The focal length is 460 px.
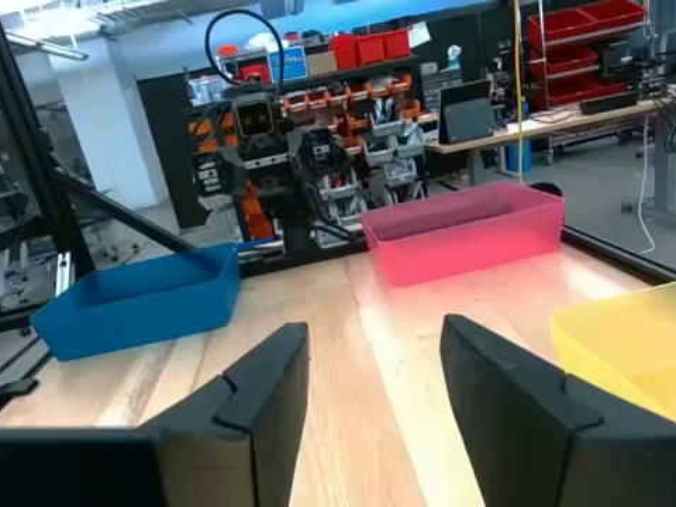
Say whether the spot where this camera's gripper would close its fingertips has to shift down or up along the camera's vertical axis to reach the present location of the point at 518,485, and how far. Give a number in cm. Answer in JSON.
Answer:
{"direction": "down", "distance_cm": 1.7}

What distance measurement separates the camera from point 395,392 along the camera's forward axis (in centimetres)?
39.8

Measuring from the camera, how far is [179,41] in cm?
449.6

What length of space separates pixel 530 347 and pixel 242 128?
0.425 meters

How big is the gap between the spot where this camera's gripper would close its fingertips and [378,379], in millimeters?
328

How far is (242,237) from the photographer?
2934 millimetres

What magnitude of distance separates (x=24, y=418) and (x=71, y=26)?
499.3 centimetres

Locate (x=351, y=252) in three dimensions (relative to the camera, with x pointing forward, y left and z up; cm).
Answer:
(77.4, -2.2, 0.1)

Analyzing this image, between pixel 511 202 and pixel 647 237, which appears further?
pixel 647 237

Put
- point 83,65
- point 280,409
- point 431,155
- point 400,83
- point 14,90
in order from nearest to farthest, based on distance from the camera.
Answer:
point 280,409 → point 14,90 → point 400,83 → point 431,155 → point 83,65

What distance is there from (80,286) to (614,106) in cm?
266.7

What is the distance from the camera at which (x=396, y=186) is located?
7.994 ft

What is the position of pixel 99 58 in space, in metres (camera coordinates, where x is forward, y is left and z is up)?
(4.489, 2.379, 1.943)

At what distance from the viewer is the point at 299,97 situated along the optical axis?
2.256 metres

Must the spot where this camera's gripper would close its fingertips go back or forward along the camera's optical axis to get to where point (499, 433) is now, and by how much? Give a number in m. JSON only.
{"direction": "back", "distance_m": 0.031}

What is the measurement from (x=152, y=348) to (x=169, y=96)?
14.247 feet

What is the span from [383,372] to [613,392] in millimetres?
200

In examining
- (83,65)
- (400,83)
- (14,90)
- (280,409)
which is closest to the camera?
(280,409)

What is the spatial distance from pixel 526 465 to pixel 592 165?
513.4 cm

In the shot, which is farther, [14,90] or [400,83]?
[400,83]

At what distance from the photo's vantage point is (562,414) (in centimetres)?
6.2

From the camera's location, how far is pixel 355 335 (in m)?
0.504

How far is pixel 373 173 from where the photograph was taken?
8.024 feet

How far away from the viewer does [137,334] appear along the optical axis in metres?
0.585

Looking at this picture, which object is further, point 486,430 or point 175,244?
point 175,244

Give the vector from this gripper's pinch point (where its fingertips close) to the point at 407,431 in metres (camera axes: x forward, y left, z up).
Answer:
(0.239, -0.045, -0.116)

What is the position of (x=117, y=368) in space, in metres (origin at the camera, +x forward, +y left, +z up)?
(0.545, 0.267, -0.139)
